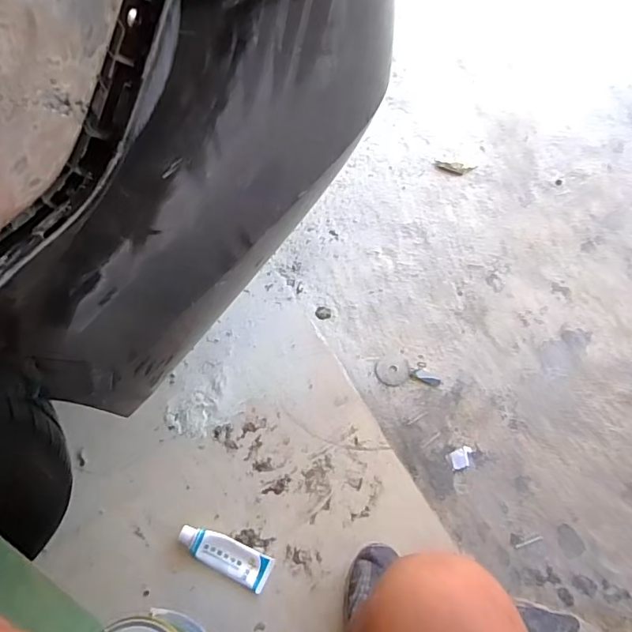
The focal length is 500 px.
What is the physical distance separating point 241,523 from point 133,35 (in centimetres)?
73.5

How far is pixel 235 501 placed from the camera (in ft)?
2.862

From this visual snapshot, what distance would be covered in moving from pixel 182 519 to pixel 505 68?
1503 mm

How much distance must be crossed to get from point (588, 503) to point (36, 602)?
858 millimetres

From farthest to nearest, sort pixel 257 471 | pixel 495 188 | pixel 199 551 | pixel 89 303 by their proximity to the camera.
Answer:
pixel 495 188
pixel 257 471
pixel 199 551
pixel 89 303

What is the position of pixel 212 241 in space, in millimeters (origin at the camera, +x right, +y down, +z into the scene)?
(-109, -79, 531)

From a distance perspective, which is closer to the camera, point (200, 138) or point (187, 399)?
point (200, 138)

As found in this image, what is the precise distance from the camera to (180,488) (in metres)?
0.883

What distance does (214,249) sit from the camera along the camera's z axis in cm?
53.9

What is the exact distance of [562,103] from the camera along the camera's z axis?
4.672 ft

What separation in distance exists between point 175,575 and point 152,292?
1.797ft

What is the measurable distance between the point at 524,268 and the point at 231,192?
2.667 feet

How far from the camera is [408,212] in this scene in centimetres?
122.3

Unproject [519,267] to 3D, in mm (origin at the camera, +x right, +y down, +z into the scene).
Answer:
(452, -108, 1118)

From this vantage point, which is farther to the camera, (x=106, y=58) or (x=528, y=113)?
(x=528, y=113)

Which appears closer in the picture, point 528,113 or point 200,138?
point 200,138

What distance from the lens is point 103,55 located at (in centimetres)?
35.5

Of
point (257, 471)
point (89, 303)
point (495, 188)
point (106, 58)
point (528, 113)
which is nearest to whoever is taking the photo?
point (106, 58)

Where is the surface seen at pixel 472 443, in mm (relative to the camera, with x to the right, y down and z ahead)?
(285, 232, 915)

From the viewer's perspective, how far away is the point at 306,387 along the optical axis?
3.228 ft

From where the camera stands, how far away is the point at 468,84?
1489 mm

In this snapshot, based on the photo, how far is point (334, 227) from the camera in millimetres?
1206

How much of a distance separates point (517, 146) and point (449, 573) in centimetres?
123.2
